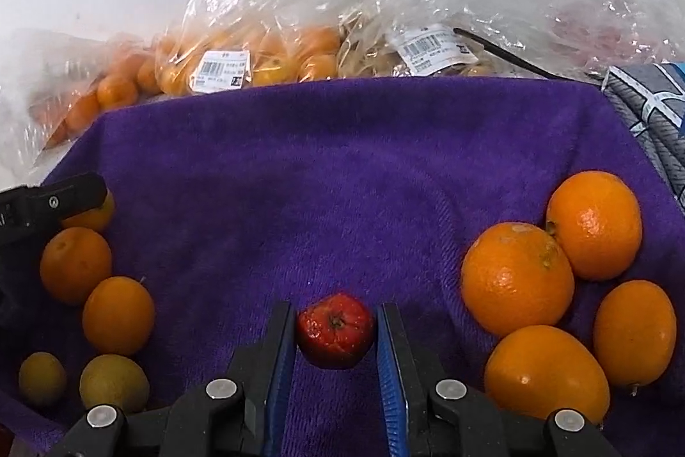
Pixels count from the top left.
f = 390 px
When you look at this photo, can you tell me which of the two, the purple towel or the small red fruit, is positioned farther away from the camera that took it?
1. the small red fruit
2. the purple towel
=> 2.
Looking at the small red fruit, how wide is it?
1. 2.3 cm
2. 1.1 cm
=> 1.
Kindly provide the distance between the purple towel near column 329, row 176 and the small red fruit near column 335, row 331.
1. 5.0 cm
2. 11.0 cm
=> 2.
